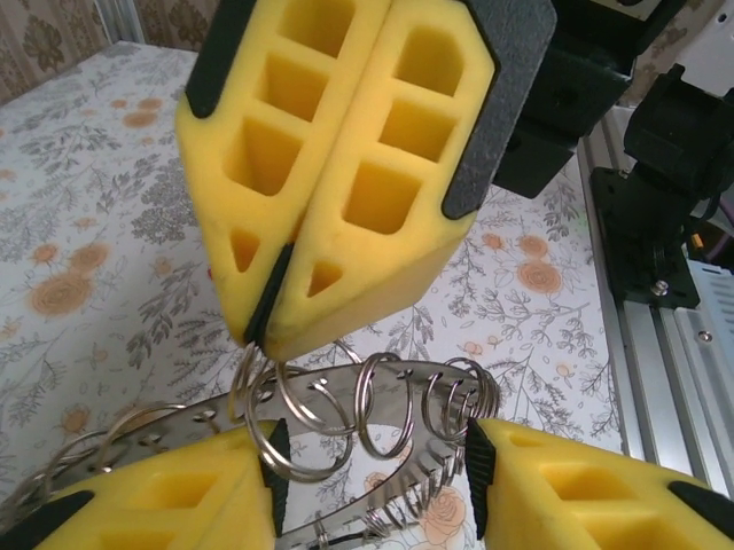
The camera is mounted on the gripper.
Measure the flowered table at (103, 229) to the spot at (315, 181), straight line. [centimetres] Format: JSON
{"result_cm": 41.3}

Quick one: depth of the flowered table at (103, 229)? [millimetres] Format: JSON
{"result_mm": 407}

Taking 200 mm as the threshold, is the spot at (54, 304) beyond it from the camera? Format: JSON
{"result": true}

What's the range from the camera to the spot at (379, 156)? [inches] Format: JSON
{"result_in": 2.7}

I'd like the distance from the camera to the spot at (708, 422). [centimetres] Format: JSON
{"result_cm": 31.0}

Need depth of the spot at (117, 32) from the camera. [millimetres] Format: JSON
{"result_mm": 732}

